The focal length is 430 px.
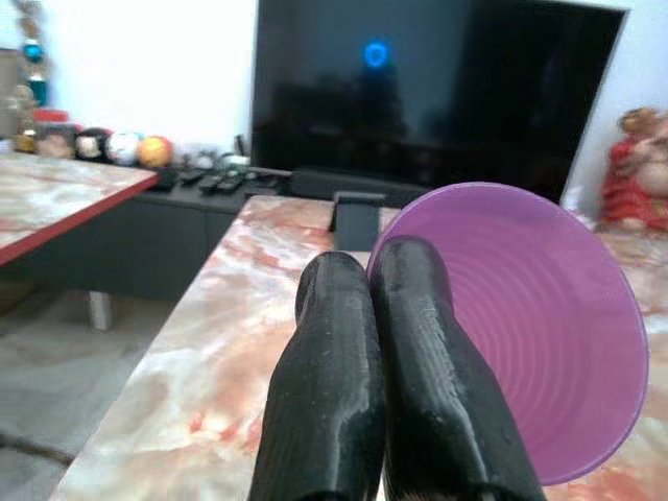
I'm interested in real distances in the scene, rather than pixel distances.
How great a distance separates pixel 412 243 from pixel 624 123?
5.225 feet

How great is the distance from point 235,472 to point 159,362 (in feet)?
0.412

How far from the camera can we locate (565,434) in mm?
108

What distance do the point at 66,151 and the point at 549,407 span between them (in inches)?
65.39

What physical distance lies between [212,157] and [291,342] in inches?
61.45

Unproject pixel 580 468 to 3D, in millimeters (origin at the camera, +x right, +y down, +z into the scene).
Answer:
(56, 50, 96)

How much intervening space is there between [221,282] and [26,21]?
1491mm

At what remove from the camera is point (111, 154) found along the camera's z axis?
1.466 metres

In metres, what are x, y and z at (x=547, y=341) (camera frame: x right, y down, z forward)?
(0.066, 0.028, 0.130)

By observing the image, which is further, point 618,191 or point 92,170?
point 618,191

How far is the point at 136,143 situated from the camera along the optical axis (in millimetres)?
1478

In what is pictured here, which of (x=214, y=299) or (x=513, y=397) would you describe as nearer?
(x=513, y=397)

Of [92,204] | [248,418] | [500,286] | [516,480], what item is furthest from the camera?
[92,204]

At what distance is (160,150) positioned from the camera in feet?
4.824

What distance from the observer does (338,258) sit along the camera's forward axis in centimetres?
9.7

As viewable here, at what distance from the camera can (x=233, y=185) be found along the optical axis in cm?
137.3

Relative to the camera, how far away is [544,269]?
0.131 m

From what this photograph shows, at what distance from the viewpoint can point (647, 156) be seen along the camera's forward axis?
127.7cm

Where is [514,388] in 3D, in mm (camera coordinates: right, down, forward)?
(55, 43, 130)

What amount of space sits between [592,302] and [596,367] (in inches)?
0.72

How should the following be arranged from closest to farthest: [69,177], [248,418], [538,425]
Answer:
1. [538,425]
2. [248,418]
3. [69,177]

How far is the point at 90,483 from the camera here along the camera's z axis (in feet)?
0.796

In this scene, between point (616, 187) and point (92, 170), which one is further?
point (616, 187)
